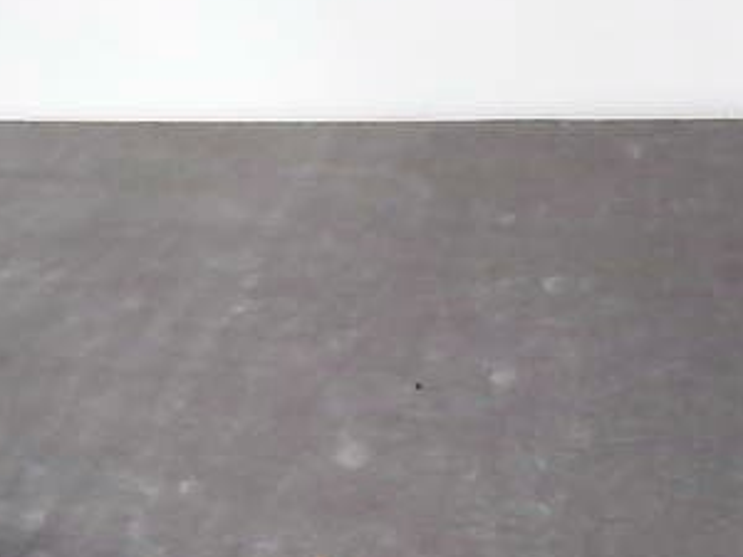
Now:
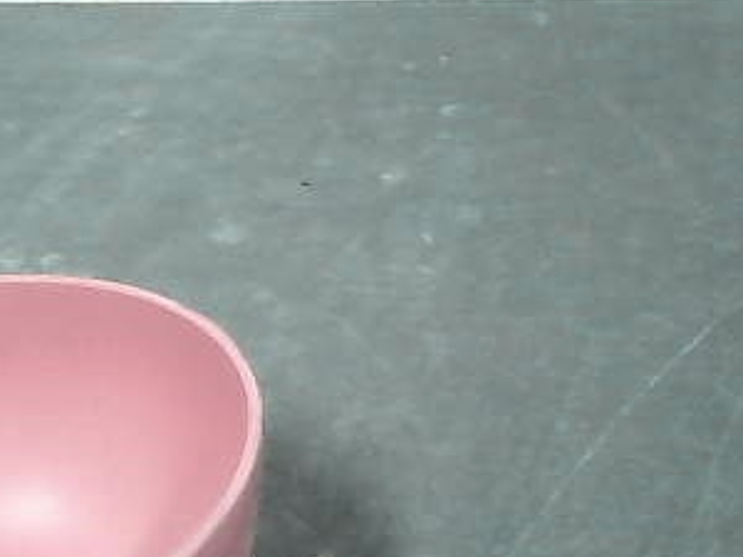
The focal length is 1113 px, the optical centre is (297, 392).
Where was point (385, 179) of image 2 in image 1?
[495, 381]
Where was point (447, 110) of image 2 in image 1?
[548, 283]
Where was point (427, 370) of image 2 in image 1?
out of view
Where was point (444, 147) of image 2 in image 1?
[549, 337]
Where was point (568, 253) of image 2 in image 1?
[679, 491]
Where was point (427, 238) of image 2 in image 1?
[541, 466]
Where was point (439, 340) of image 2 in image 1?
out of view
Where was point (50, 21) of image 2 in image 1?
[152, 149]
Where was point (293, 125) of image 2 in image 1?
[400, 303]
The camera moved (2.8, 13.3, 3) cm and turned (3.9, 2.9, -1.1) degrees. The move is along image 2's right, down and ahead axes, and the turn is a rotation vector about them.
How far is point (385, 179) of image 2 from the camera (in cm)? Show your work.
In image 1: (495, 381)
Lens distortion: small
Without the rotation = (495, 381) rotated by (-3.9, -2.9, 1.1) degrees = (437, 460)
Disparity in y = 460 − 179 = 281 px
Pixels from centre = 460 − 392 = 68 px
Depth = (focal length × move down − pixels from centre × move ahead) / disparity = (1113 × 13.3 − 68 × 3) / 281 = (14802.9 − 204) / 281 = 14598.9 / 281 = 52.0 cm
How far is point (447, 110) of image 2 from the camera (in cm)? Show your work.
In image 1: (548, 283)
Lens distortion: small
Without the rotation = (548, 283) rotated by (-3.9, -2.9, 1.1) degrees = (490, 364)
Disparity in y = 364 − 110 = 254 px
Pixels from centre = 364 − 392 = -28 px
Depth = (focal length × move down − pixels from centre × move ahead) / disparity = (1113 × 13.3 − (-28) × 3) / 254 = (14802.9 − (-84)) / 254 = 14886.9 / 254 = 58.6 cm
